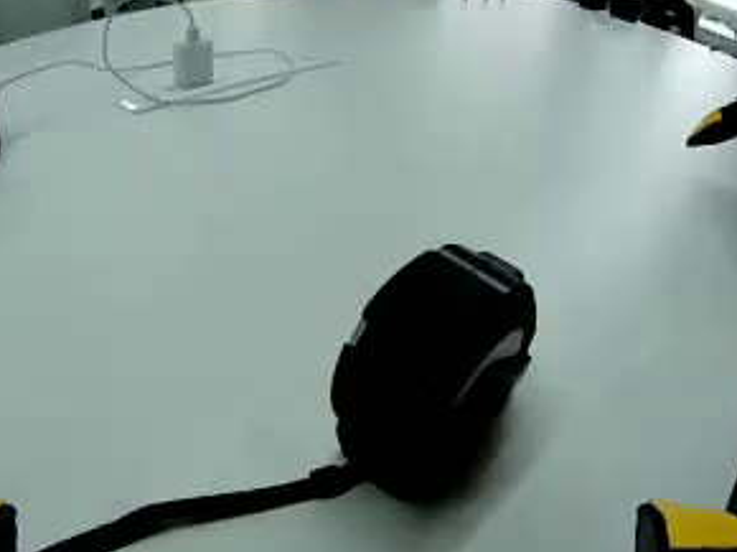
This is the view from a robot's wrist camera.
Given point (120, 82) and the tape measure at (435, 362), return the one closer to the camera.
the tape measure at (435, 362)
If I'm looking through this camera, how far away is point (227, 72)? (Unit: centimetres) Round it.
64 centimeters
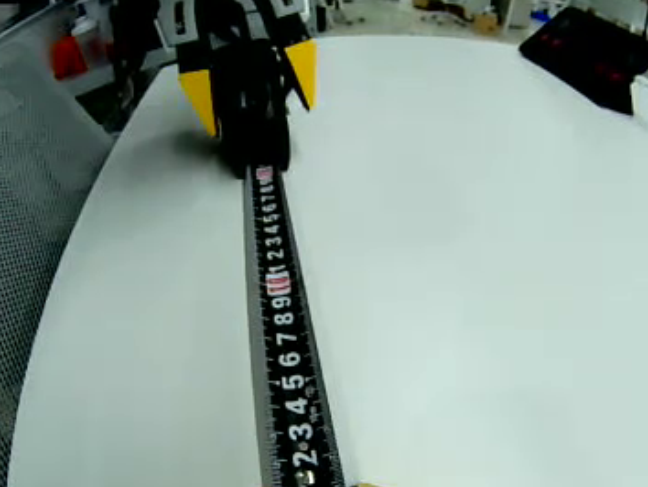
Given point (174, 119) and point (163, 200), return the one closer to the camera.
point (163, 200)
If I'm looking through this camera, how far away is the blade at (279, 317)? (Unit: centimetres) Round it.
16 centimeters
